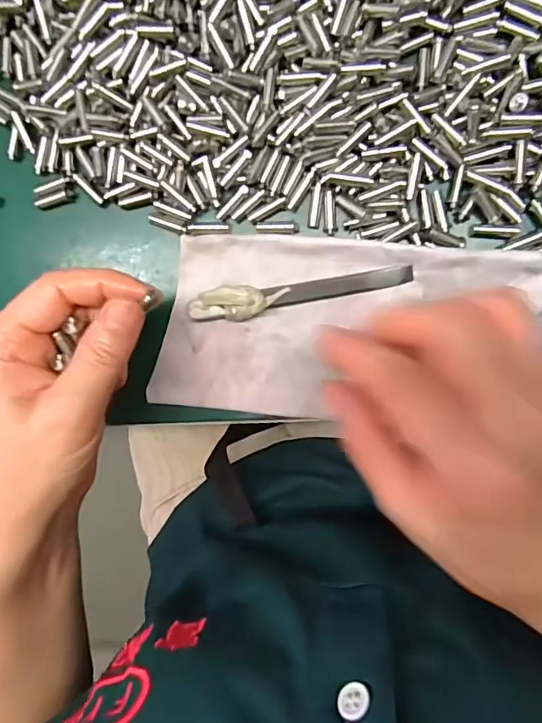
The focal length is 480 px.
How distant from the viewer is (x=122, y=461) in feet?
1.650

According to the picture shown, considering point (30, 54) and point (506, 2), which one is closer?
point (506, 2)

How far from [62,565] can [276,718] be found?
13.3cm

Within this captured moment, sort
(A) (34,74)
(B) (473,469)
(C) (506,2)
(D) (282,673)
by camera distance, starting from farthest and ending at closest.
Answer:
(A) (34,74)
(C) (506,2)
(D) (282,673)
(B) (473,469)

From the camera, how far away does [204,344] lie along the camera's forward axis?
0.822ft

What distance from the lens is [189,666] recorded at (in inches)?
7.07

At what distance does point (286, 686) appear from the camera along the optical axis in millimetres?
167

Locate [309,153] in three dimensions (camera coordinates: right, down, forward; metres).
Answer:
(0.018, -0.100, 0.225)

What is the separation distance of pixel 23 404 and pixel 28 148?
0.491 feet

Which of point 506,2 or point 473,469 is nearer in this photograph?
point 473,469

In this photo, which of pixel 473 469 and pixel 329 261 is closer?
pixel 473 469

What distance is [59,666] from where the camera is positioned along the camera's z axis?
0.261 meters

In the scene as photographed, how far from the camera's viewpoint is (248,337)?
0.247m

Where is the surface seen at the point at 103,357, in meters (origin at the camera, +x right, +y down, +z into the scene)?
(-0.065, -0.002, 0.188)

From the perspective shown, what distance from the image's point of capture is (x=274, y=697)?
164mm

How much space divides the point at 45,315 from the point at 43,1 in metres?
0.174

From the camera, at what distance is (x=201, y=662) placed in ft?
0.593

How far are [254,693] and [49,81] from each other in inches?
11.23

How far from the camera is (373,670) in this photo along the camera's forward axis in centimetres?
16.3

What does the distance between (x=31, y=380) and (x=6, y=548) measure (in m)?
0.068

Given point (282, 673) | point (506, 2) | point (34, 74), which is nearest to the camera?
point (282, 673)

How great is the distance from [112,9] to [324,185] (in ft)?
0.437

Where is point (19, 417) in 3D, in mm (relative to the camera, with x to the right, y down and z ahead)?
(-95, 21, 183)
